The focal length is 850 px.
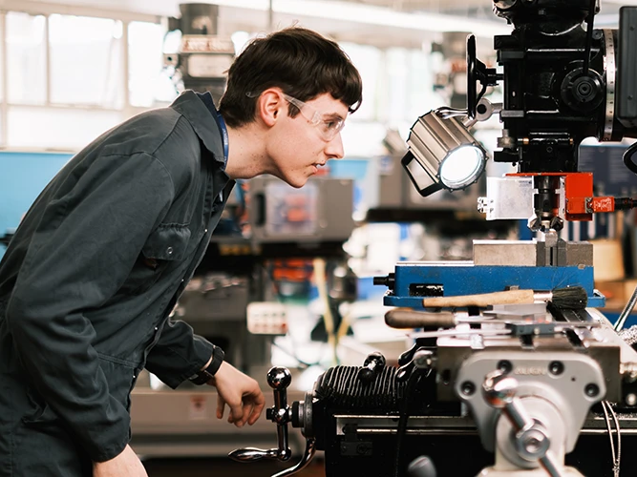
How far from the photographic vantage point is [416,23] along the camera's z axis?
7.08 metres

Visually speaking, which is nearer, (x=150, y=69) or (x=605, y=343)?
(x=605, y=343)

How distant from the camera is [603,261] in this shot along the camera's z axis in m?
4.79

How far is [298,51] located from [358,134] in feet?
28.2

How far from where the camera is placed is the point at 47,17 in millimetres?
7642

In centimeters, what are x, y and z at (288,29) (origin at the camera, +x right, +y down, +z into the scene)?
(-5, -38, 155)

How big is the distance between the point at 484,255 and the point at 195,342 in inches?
23.6

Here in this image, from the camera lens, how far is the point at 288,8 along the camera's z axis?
646 centimetres

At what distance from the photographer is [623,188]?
5.11 meters

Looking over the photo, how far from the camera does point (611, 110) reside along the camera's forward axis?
1426 mm

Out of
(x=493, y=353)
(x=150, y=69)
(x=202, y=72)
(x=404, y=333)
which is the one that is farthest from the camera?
(x=150, y=69)

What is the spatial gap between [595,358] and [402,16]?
6.09 metres

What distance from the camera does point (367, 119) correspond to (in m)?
9.60

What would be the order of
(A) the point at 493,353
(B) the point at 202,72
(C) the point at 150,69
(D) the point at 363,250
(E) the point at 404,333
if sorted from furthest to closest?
(C) the point at 150,69 → (D) the point at 363,250 → (B) the point at 202,72 → (E) the point at 404,333 → (A) the point at 493,353

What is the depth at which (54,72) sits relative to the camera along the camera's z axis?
7931 mm

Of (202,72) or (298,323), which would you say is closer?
(202,72)

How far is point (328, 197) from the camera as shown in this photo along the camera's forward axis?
3.94 m

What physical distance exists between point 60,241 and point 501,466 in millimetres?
673

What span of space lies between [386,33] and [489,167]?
4.30 m

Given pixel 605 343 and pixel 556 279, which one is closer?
pixel 605 343

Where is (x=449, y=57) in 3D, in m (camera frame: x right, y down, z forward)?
(0.84, -1.16, 5.42)

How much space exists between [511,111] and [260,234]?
2.31m

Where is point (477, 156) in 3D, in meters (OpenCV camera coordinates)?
(0.29, -0.15, 1.53)
